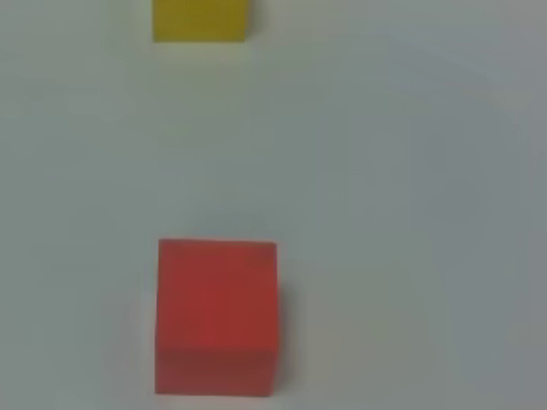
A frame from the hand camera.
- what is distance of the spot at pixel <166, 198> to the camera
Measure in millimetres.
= 428
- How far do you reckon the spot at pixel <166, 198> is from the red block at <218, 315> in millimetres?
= 84
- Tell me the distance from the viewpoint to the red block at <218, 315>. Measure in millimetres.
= 357
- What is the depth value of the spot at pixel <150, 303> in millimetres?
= 400
